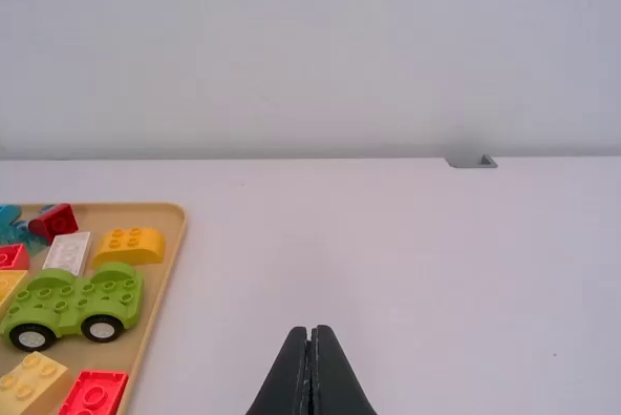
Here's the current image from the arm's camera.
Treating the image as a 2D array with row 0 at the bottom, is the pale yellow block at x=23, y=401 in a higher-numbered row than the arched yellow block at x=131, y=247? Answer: no
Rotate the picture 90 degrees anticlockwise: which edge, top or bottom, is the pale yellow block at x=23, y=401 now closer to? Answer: bottom
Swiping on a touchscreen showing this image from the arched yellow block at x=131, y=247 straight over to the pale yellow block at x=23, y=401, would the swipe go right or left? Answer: left
